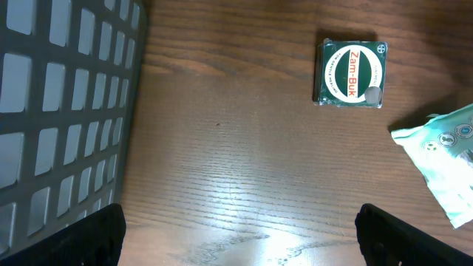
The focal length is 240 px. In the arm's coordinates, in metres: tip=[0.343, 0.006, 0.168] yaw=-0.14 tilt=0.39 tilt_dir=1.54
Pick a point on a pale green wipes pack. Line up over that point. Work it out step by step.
Pale green wipes pack: at (437, 142)
Spot straight below the gripper: (244, 152)
Error right in the picture ≈ 0.183 m
Error up in the picture ≈ 0.018 m
Picture right, in the arm's axes = (cos(yaw), sin(yaw)) = (cos(-0.14), sin(-0.14)) = (0.990, -0.140)
Picture up, in the arm's axes = (-sin(yaw), cos(yaw)) = (0.140, 0.990)
Move = error right × picture right + error up × picture up = 0.183 × (0.990, -0.140) + 0.018 × (0.140, 0.990) = (0.184, -0.008) m
New position = tip + move = (0.343, 0.006) + (0.184, -0.008) = (0.527, -0.002) m
Length of the move = √(0.184² + (-0.008)²) = 0.184 m
Lined up before the move (within 0.02 m)? 0.184 ≥ 0.02, so no
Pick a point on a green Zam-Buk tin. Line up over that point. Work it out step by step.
Green Zam-Buk tin: at (350, 69)
Spot straight below the gripper: (244, 152)
Error right in the picture ≈ 0.102 m
Error up in the picture ≈ 0.088 m
Picture right, in the arm's axes = (cos(yaw), sin(yaw)) = (cos(-0.14), sin(-0.14)) = (0.990, -0.140)
Picture up, in the arm's axes = (-sin(yaw), cos(yaw)) = (0.140, 0.990)
Move = error right × picture right + error up × picture up = 0.102 × (0.990, -0.140) + 0.088 × (0.140, 0.990) = (0.113, 0.073) m
New position = tip + move = (0.343, 0.006) + (0.113, 0.073) = (0.456, 0.079) m
Length of the move = √(0.113² + 0.073²) = 0.135 m
Lined up before the move (within 0.02 m)? 0.135 ≥ 0.02, so no
